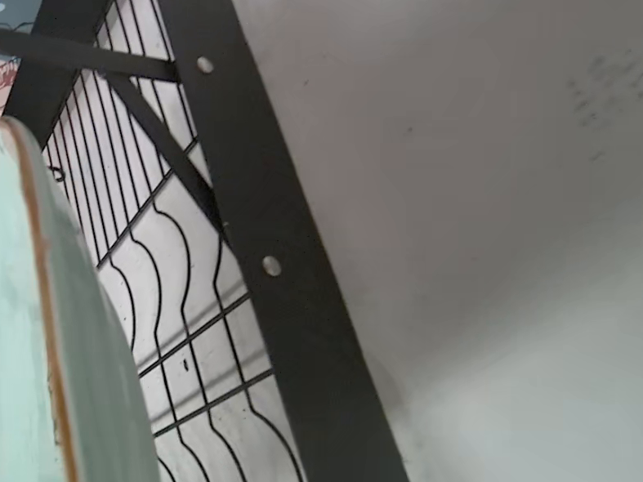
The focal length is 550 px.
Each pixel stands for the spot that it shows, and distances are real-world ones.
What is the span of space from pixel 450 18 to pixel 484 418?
13.6 cm

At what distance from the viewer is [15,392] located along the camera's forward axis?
159 millimetres

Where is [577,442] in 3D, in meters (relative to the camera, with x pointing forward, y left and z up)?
(0.204, -0.074, -0.059)

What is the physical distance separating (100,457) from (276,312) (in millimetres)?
134

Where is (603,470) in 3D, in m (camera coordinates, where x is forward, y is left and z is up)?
(0.199, -0.079, -0.065)

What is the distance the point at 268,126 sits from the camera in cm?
25.4

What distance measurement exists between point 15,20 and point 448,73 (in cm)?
50.4

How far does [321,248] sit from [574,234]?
3.26 inches

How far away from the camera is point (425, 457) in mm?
237

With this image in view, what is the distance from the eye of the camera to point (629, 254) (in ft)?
0.64

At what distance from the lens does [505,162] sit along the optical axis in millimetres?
214

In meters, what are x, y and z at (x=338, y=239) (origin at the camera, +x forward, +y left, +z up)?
(0.265, -0.005, 0.000)

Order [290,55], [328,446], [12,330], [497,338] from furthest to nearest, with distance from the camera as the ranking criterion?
[290,55] > [497,338] > [328,446] > [12,330]

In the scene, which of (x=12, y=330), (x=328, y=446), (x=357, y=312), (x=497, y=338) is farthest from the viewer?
(x=357, y=312)

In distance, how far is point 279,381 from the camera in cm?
19.2

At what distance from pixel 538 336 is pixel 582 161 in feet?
0.17

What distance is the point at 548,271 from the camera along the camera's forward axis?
0.21 m

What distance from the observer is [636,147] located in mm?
191

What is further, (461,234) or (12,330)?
(461,234)

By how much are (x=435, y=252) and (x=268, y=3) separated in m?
0.15

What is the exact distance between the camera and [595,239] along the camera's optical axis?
0.652 ft

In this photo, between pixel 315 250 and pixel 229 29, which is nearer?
pixel 315 250
